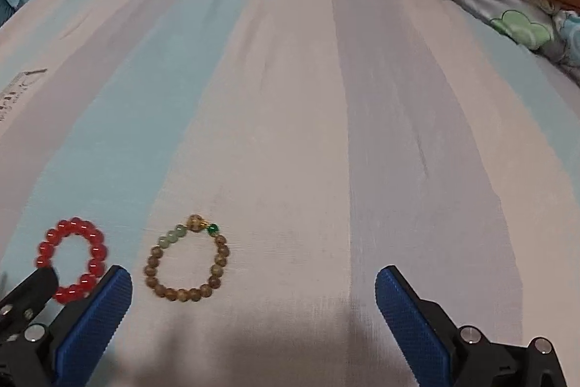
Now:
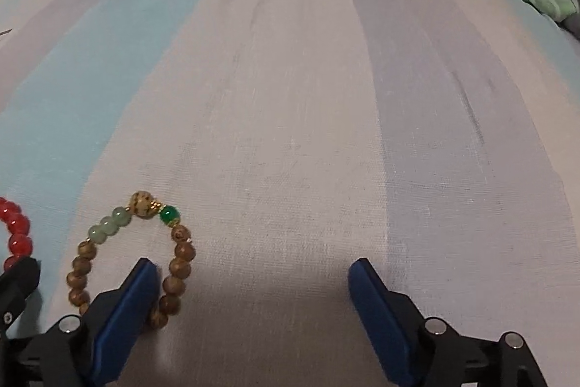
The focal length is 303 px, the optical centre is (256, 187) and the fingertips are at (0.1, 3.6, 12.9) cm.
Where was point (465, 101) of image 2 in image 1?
[419, 145]
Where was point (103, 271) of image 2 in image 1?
[168, 266]
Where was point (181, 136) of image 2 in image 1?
[217, 177]
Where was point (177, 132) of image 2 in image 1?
[214, 174]
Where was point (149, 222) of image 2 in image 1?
[199, 234]
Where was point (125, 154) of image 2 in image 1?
[178, 189]
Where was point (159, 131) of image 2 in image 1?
[201, 173]
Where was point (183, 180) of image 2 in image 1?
[221, 207]
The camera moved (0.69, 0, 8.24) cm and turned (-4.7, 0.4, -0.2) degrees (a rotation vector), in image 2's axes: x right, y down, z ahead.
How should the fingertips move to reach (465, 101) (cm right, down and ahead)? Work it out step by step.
Same point in image 1: (419, 145)
Lens distortion: too large to triangulate
Depth by eye ~ 16.6 cm
Right of the camera ~ 14.4 cm
Down from the camera ~ -5.9 cm
From the fingertips = (right, down, depth) - fingertips = (14.4, -5.9, 16.6) - (0.1, 3.6, 12.9) = (14.3, -9.5, 3.7) cm
Between the fingers? no
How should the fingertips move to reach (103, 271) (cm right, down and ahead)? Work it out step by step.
Same point in image 1: (168, 266)
Lens distortion: too large to triangulate
Depth by eye ~ 12.0 cm
Right of the camera ~ -6.9 cm
Down from the camera ~ 3.8 cm
From the fingertips = (right, down, depth) - fingertips = (-6.9, 3.8, 12.0) - (0.1, 3.6, 12.9) = (-7.0, 0.2, -0.9) cm
Between the fingers? no
